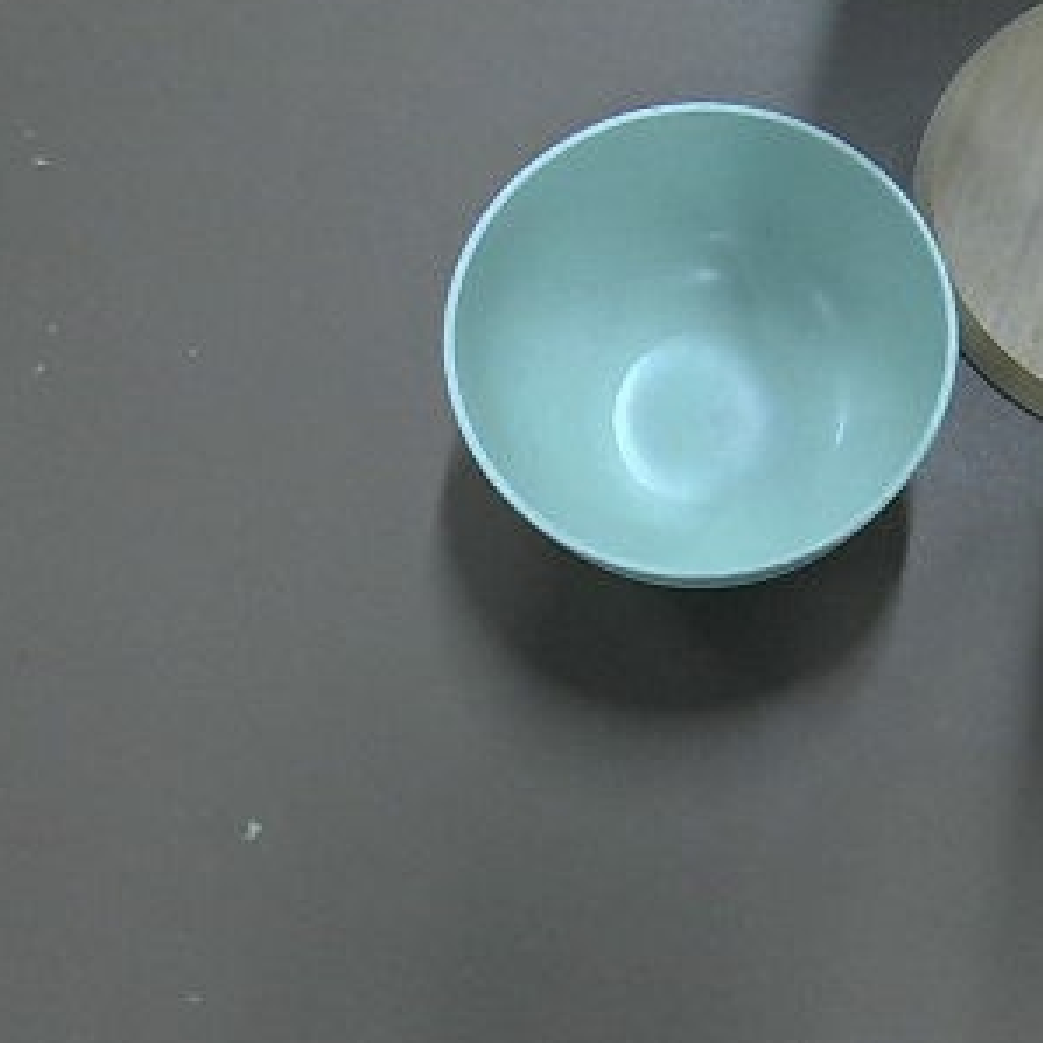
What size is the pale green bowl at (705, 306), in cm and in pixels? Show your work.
Real span ~ 13.2 cm
Edge pixels: (525, 515), (874, 166)
Span in the image = sqrt((874 - 525)**2 + (515 - 166)**2) = 494 px
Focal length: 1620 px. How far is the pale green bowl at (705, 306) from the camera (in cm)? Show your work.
Distance = focal length * real span / span in the image = 1620 * 13.2 / 494 = 43.3 cm
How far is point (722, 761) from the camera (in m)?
0.46
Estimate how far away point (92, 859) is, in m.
0.45
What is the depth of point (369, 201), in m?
0.49
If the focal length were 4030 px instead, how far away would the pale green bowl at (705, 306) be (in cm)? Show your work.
Distance = focal length * real span / span in the image = 4030 * 13.2 / 494 = 107.7 cm
